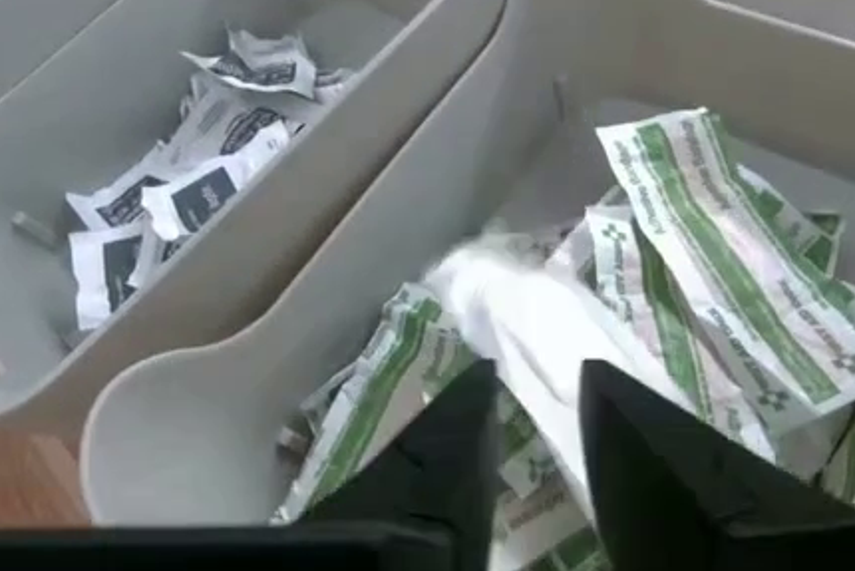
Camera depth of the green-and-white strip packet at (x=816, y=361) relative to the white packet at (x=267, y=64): closer.
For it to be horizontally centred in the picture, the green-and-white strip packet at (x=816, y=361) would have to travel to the left.
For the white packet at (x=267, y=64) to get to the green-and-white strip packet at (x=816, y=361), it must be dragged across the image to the right.
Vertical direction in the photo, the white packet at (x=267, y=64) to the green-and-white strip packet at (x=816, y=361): down.
